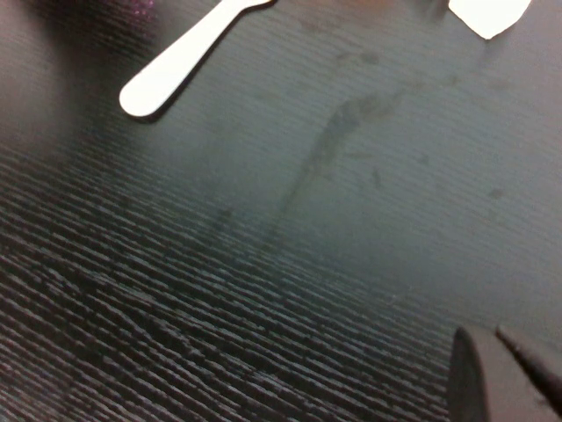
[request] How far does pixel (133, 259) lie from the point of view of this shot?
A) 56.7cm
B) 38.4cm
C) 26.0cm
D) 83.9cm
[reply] C
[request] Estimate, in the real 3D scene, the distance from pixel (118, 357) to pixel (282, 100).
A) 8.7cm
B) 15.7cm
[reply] B
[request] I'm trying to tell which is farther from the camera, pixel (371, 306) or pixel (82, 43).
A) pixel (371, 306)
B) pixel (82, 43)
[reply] B
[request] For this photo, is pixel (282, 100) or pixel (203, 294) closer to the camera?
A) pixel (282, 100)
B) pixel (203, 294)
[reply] B
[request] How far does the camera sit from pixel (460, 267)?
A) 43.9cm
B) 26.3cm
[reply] B
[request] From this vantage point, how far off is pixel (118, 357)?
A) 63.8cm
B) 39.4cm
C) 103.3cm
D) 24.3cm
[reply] D
